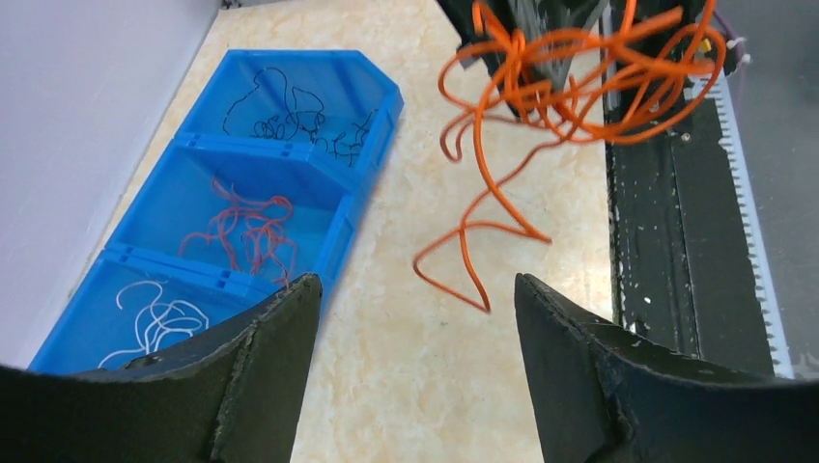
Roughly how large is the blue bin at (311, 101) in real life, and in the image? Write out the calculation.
Actual size ≈ 25.2 cm
Edges: (210, 80), (395, 126)
Size in pixels = √((395 − 210)² + (126 − 80)²) = 191 px
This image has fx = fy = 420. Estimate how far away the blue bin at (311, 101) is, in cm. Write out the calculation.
Depth = focal length × actual size ÷ size in pixels = 420 × 25.2 ÷ 191 = 55.4 cm
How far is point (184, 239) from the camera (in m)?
0.53
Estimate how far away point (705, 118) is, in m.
0.47
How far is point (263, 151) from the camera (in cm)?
46.1
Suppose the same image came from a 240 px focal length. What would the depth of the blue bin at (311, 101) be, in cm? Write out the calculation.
Depth = focal length × actual size ÷ size in pixels = 240 × 25.2 ÷ 191 = 31.7 cm
